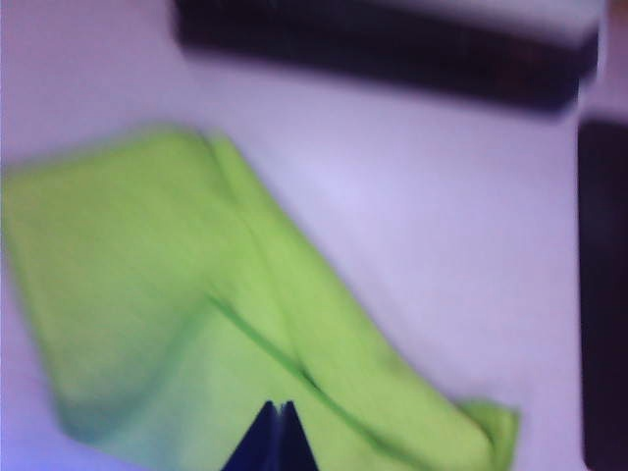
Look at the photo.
i need the depth for the surface at column 531, row 213
(Unit: centimetres)

35.1 cm

distance camera the surface at column 290, row 105
(Unit: centimetres)

32.0 cm

Tell me the distance from the viewpoint to the surface at column 16, row 20. (Unit: centimetres)

28.5 cm

